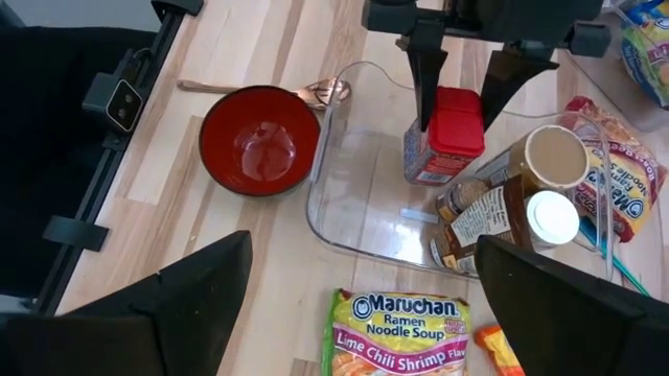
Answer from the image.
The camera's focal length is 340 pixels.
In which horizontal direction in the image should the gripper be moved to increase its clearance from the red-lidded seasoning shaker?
left
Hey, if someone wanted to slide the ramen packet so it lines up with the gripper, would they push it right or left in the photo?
left
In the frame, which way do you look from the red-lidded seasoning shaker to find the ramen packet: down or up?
down
